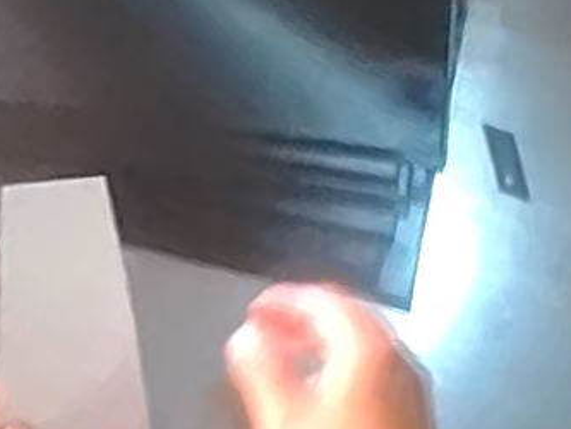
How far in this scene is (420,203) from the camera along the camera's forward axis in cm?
55.1

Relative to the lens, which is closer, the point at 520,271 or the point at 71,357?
the point at 71,357

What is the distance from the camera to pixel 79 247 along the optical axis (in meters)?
0.422

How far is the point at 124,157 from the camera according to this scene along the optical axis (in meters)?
0.564

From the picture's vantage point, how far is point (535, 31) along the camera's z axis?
1.971 ft

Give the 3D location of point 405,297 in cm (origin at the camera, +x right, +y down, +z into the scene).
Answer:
(6.6, 4.6, 53.3)

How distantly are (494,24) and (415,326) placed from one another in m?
0.198

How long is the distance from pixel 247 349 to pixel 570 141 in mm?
267

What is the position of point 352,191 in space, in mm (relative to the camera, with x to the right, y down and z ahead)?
(38, -13, 558)

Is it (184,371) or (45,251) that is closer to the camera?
(45,251)

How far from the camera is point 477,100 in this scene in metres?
0.578

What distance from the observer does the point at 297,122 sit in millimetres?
578

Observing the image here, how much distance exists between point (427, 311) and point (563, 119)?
0.149 metres

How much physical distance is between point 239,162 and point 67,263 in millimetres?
176

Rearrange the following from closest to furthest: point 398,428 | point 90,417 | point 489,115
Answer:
point 398,428, point 90,417, point 489,115

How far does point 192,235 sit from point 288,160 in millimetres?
73

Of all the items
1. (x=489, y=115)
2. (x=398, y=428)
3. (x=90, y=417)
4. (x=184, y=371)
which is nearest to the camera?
(x=398, y=428)

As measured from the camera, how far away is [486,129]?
0.573m

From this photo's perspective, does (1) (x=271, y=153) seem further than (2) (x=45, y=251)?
Yes

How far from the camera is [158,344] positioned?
1.729ft

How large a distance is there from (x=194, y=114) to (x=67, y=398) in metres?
0.215

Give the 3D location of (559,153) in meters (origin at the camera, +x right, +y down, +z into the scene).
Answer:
(0.161, -0.036, 0.574)

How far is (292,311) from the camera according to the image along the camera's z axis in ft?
1.379
